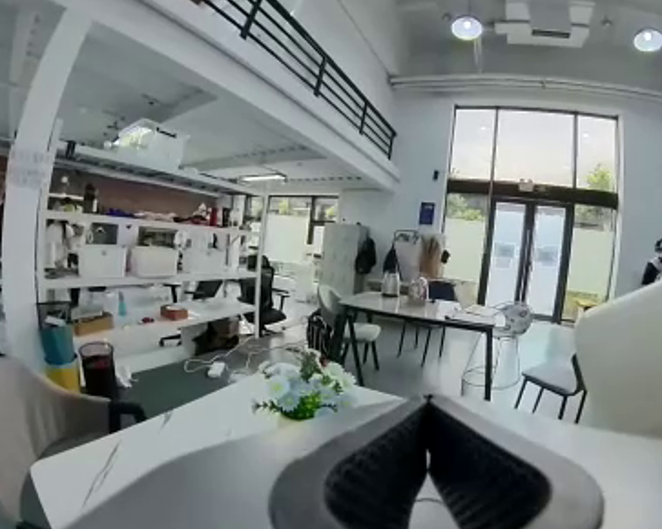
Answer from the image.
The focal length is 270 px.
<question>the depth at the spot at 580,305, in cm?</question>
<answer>About 364.4 cm from the camera.</answer>
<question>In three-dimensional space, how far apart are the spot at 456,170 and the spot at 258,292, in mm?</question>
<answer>Around 4346 mm.</answer>
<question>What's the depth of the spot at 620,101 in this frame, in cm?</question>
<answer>Somewhere near 287.4 cm.</answer>
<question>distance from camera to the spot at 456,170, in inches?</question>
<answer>It's 194.5 in away.</answer>
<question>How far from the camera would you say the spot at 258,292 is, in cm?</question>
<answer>303.7 cm.</answer>
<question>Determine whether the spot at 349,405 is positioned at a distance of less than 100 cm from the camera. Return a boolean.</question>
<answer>true</answer>
